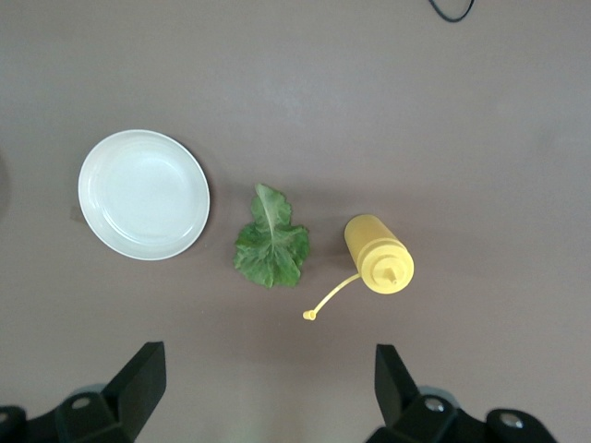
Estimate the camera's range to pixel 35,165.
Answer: 21.6in
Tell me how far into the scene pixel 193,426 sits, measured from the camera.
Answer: 25.9in
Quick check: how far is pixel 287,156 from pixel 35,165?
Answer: 15.4in
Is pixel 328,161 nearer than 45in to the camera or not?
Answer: yes
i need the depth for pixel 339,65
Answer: 20.2in
